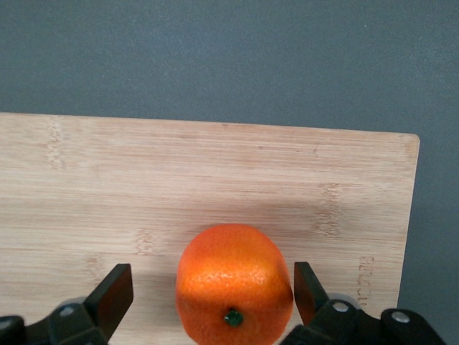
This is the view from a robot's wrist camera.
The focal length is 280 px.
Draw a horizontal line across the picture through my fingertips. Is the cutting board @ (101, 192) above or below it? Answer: above
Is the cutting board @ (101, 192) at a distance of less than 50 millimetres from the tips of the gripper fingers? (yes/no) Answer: no
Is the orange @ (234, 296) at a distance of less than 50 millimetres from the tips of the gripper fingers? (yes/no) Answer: yes
